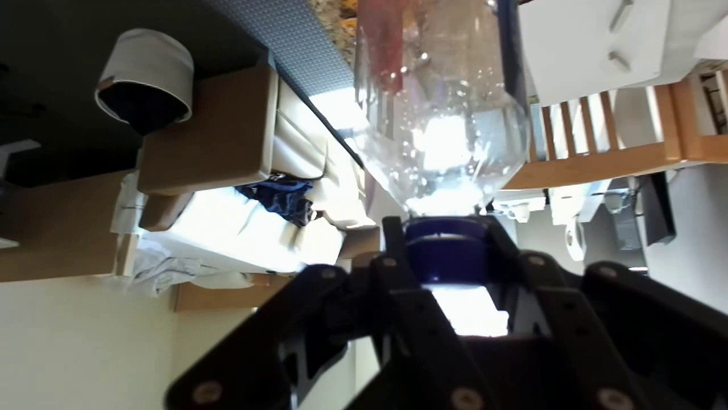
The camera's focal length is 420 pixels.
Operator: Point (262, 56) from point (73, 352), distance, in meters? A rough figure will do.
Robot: 2.96 meters
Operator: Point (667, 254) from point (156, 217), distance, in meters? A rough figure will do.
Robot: 2.95 meters
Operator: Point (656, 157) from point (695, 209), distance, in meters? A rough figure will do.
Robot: 1.64 meters
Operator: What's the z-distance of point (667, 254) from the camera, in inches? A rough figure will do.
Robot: 100 inches
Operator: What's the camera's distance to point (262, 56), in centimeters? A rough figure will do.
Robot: 216 centimeters
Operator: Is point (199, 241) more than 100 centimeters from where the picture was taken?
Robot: Yes
